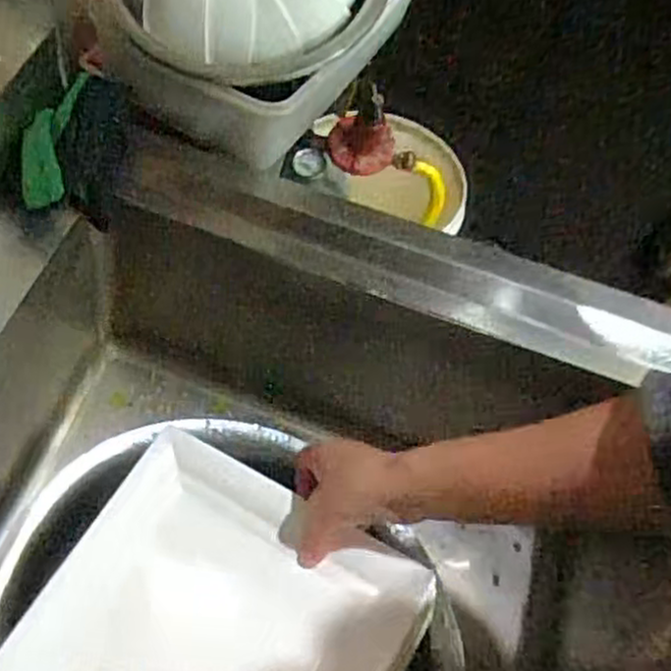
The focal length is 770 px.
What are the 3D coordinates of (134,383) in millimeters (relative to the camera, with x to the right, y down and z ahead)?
(-222, 54, 819)

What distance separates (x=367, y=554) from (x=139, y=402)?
338mm

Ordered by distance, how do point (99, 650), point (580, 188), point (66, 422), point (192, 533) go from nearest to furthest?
point (99, 650) < point (192, 533) < point (66, 422) < point (580, 188)

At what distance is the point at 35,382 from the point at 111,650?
31.4 centimetres

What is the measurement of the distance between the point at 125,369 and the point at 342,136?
343mm

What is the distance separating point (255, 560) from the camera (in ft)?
1.971

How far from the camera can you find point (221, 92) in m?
0.625

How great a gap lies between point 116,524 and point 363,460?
22.2cm

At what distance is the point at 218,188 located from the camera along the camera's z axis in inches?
26.70

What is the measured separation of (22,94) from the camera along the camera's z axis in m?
0.584

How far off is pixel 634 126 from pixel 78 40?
91.8cm

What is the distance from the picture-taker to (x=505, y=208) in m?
1.384

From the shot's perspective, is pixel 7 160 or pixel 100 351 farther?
pixel 100 351

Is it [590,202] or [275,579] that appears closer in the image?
[275,579]

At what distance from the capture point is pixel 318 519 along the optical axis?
1.808 ft

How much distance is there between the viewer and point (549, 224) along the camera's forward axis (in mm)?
1434

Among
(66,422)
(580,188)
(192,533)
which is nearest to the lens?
(192,533)

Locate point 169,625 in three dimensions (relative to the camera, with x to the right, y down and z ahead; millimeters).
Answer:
(-127, 220, 571)

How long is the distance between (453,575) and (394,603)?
243 mm

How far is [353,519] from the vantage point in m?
0.543

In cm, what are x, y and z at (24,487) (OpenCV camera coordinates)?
(-31.3, 15.5, 72.7)

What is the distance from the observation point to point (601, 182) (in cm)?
135.4

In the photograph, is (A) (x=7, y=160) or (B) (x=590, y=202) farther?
(B) (x=590, y=202)
